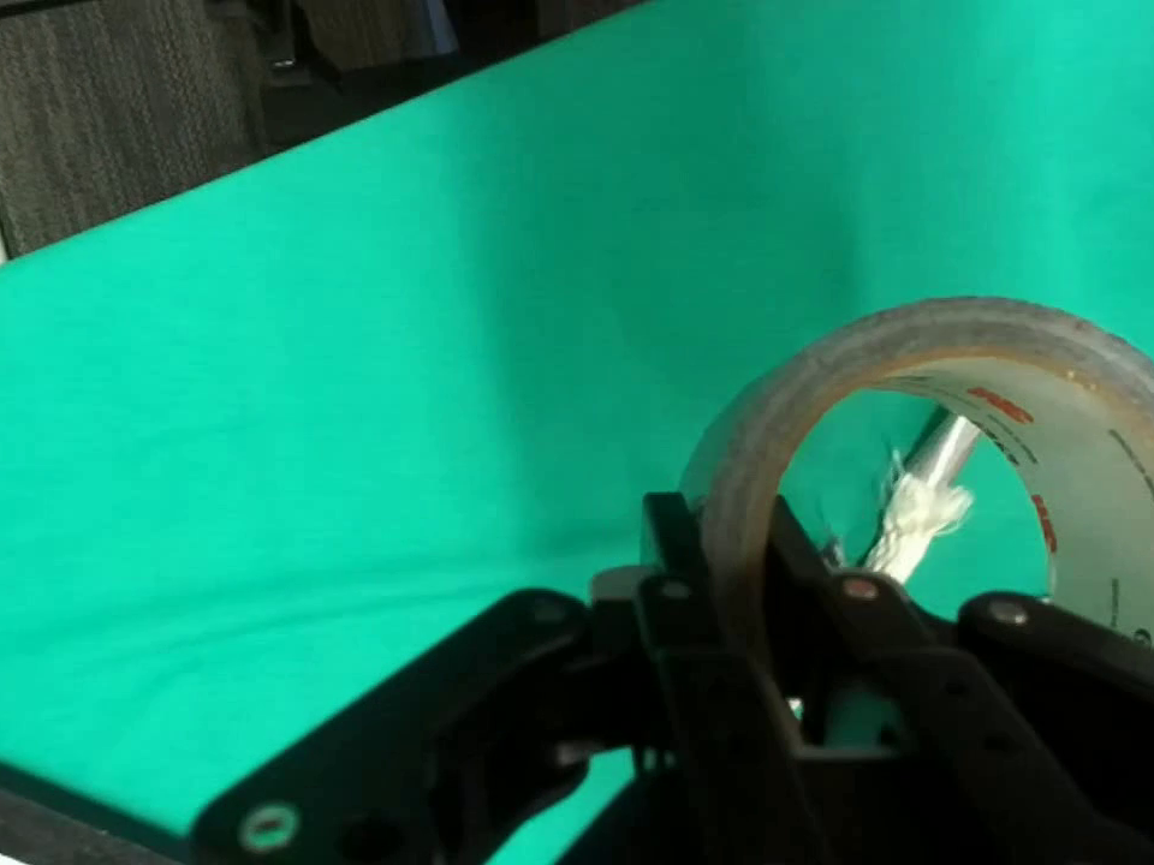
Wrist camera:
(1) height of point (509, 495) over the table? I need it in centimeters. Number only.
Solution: 0.0
